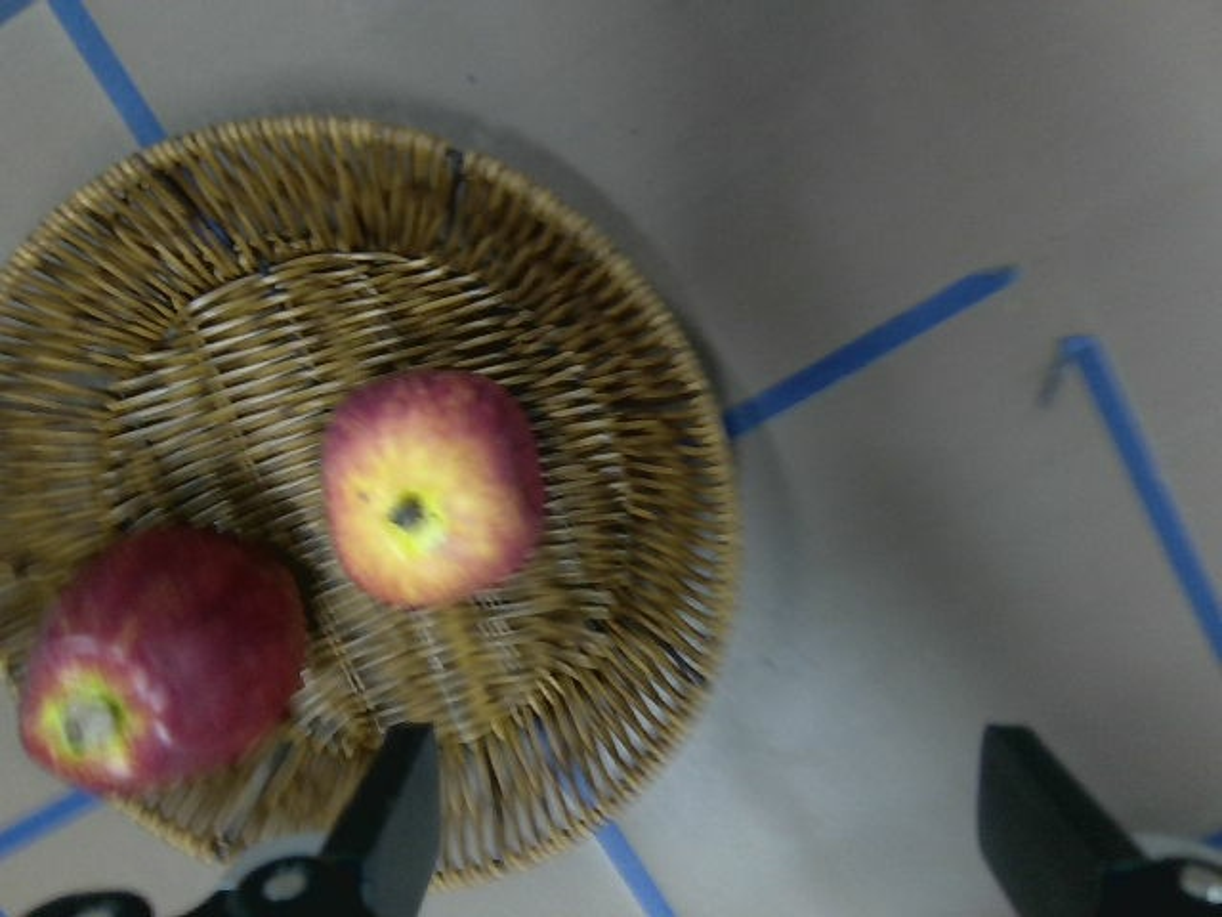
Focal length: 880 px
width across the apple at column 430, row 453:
6 cm.
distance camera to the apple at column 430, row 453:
24 cm.
